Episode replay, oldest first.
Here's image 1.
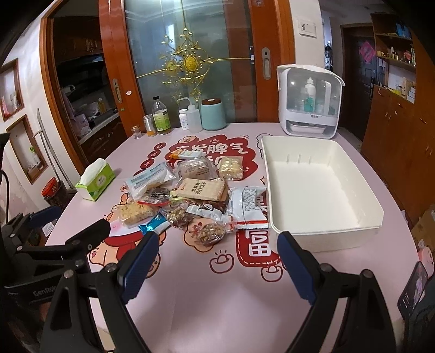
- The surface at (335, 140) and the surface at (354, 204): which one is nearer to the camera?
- the surface at (354, 204)
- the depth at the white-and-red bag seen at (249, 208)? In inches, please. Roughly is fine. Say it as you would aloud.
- thirteen inches
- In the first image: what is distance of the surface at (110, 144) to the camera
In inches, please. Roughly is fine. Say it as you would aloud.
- fifty-nine inches
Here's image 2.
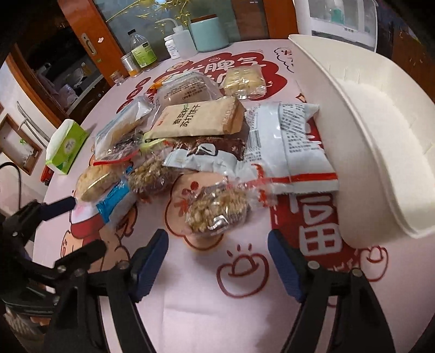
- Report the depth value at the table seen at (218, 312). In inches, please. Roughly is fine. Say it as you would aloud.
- five inches
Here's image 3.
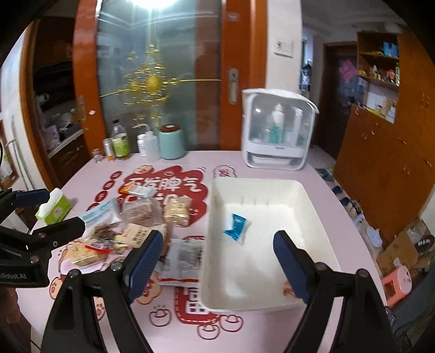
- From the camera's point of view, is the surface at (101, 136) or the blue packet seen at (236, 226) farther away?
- the surface at (101, 136)
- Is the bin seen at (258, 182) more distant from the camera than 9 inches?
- yes
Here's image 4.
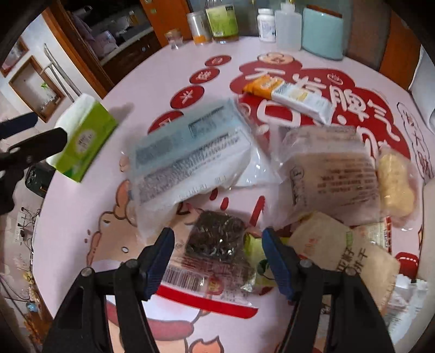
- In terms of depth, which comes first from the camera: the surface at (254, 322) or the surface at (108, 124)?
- the surface at (254, 322)
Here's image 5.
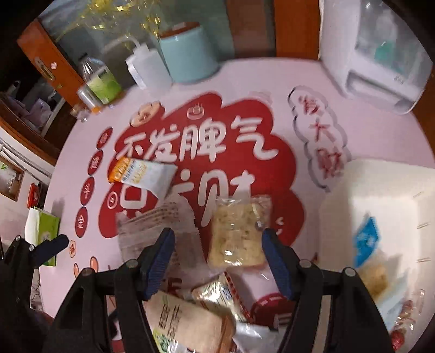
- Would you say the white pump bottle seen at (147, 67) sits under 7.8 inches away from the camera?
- no
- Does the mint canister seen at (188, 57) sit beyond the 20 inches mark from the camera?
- no
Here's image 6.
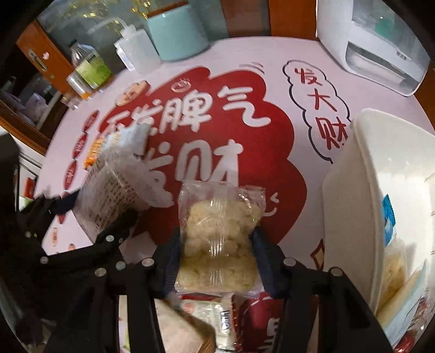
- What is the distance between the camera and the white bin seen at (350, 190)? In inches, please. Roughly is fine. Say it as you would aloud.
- three inches
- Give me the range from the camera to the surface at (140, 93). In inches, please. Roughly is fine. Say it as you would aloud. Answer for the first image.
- twenty-nine inches
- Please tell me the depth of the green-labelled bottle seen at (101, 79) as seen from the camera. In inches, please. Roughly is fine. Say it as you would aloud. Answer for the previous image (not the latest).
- eleven inches
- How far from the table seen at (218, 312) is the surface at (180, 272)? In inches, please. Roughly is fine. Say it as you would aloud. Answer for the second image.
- two inches
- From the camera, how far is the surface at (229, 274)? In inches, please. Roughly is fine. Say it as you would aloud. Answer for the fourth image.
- four inches
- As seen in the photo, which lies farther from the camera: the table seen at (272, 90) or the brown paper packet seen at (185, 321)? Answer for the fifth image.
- the table
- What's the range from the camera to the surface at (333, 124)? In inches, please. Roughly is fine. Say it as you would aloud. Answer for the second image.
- four inches
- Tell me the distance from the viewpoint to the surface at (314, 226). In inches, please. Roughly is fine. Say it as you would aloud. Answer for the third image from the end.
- four inches
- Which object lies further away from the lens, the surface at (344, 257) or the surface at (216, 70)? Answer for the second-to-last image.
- the surface at (216, 70)
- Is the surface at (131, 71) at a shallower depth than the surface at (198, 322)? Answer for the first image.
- no
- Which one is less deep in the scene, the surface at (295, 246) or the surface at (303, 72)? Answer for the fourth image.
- the surface at (295, 246)
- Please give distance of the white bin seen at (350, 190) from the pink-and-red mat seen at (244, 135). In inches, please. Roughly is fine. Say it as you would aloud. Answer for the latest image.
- five inches
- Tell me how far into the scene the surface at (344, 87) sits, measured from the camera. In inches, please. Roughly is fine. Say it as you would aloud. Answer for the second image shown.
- eight inches
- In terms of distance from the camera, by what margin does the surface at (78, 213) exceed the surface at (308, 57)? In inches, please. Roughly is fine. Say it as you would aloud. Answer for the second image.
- four inches
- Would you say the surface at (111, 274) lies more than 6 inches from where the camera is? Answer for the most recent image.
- no
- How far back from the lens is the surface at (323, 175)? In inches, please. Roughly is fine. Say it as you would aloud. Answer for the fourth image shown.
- four inches
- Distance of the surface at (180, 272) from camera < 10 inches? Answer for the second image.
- yes
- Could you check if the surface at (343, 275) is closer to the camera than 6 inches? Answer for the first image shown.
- yes
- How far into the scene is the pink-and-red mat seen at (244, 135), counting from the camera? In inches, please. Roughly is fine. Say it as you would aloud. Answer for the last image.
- seven inches
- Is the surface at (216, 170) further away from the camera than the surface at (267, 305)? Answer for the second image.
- yes
